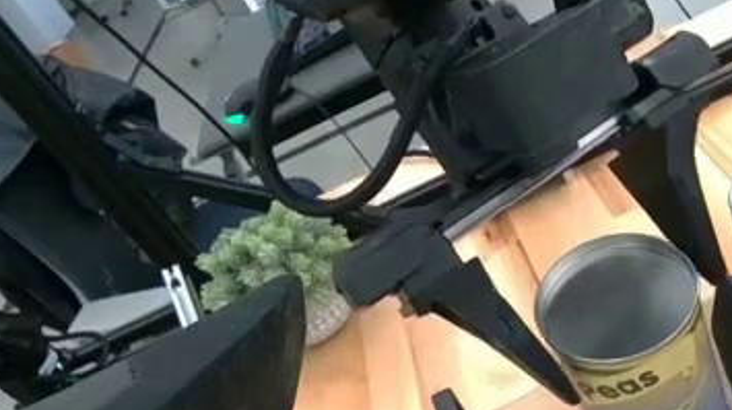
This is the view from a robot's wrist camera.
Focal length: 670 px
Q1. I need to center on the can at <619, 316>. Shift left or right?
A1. right

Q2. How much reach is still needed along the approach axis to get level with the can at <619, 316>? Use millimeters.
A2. 138 mm

